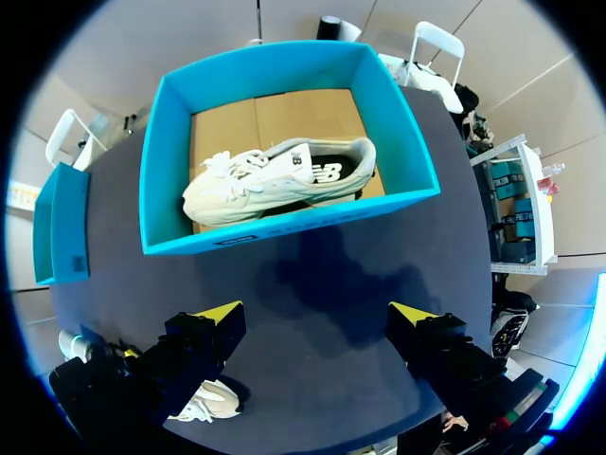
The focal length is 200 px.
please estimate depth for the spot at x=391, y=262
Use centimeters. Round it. 35 cm.
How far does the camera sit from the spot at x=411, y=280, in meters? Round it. 0.35 m.
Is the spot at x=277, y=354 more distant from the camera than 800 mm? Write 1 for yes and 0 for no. 0
